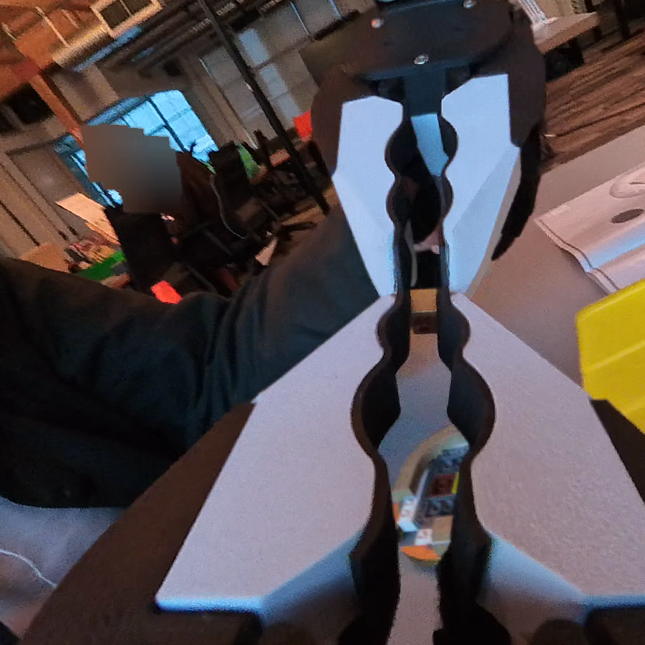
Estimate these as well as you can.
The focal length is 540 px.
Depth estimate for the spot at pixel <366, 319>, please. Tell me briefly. Somewhere near 118 mm.
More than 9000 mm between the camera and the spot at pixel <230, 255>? Nope
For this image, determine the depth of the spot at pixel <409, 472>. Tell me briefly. 319 mm or so.
